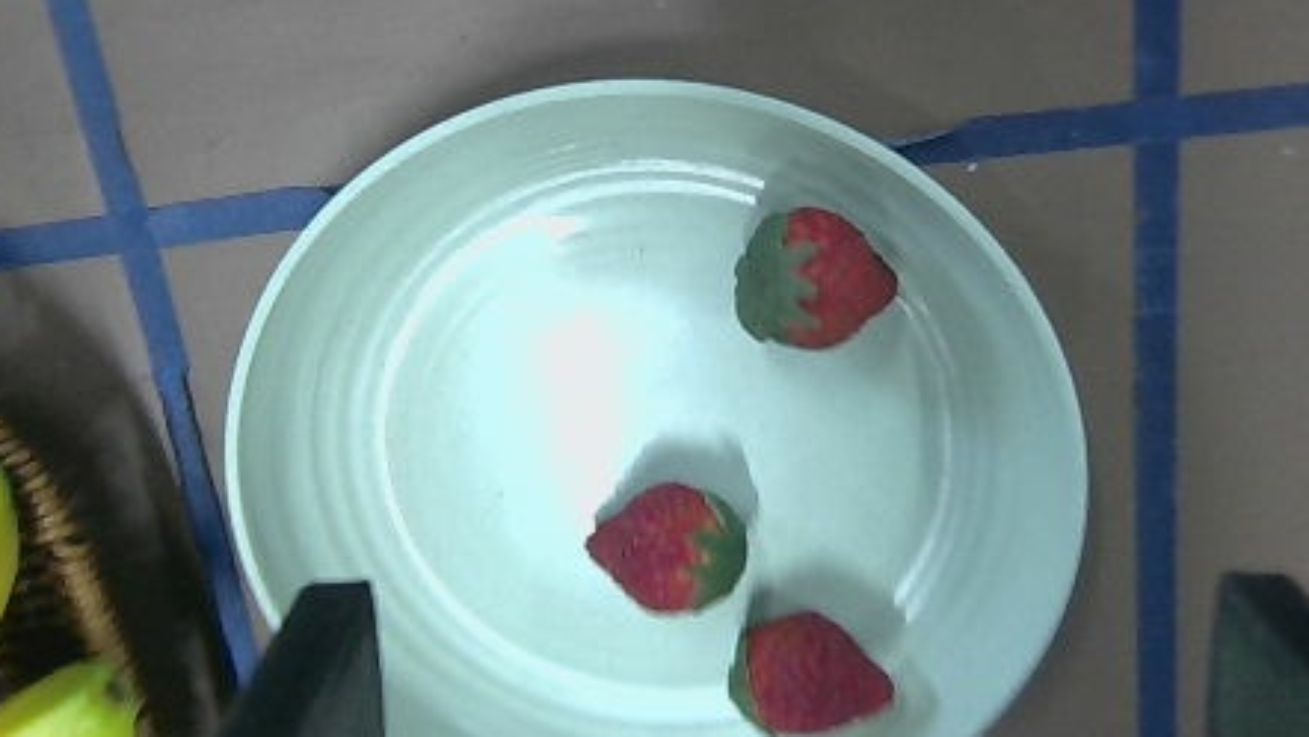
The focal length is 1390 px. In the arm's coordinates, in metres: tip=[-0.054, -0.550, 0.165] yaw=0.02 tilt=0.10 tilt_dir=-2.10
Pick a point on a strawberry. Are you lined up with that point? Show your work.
Strawberry: at (809, 273)
Where the gripper would land: (797, 265)
Gap right in the picture ≈ 0.002 m
Gap up in the picture ≈ -0.001 m
Picture right, in the arm's axes = (cos(yaw), sin(yaw)) = (cos(0.02), sin(0.02)) = (1.000, 0.020)
Picture up, in the arm's axes = (-sin(yaw), cos(yaw)) = (-0.020, 1.000)
Move = gap right · picture right + gap up · picture up = 0.002 · (1.000, 0.020) + (-0.001) · (-0.020, 1.000) = (0.002, -0.001) m
Target = tip + move = (-0.054, -0.550) + (0.002, -0.001) = (-0.052, -0.551) m
Length of the move = √(0.002² + (-0.001)²) = 0.002 m
Lined up (within 0.02 m)? 0.002 < 0.02, so yes
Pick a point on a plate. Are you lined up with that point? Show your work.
Plate: at (496, 344)
Where the gripper would land: (797, 265)
Gap right in the picture ≈ -0.072 m
Gap up in the picture ≈ -0.028 m
Picture right, in the arm's axes = (cos(yaw), sin(yaw)) = (cos(0.02), sin(0.02)) = (1.000, 0.020)
Picture up, in the arm's axes = (-sin(yaw), cos(yaw)) = (-0.020, 1.000)
Move = gap right · picture right + gap up · picture up = -0.072 · (1.000, 0.020) + (-0.028) · (-0.020, 1.000) = (-0.071, -0.029) m
Target = tip + move = (-0.054, -0.550) + (-0.071, -0.029) = (-0.125, -0.579) m
Length of the move = √((-0.071)² + (-0.029)²) = 0.077 m
Lined up (within 0.02 m)? 0.077 ≥ 0.02, so no
